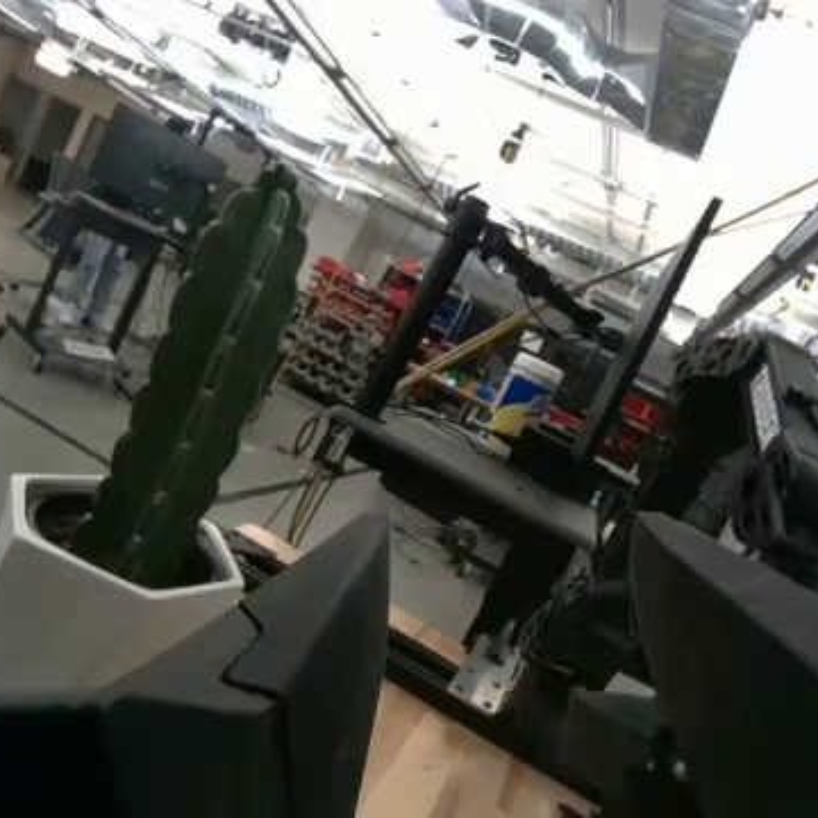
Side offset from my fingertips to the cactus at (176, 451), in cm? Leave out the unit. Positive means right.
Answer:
-16
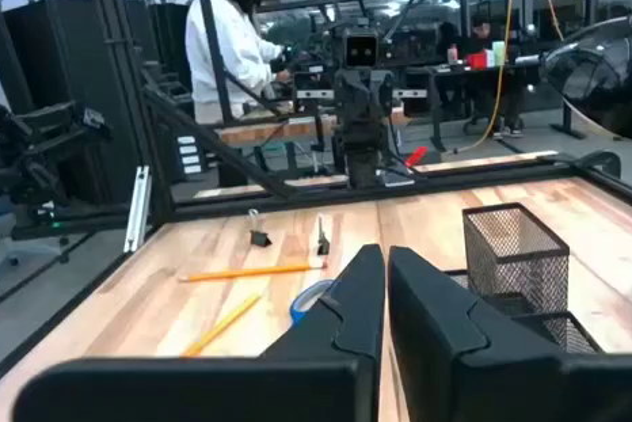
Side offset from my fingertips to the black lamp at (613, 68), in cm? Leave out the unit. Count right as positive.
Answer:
23
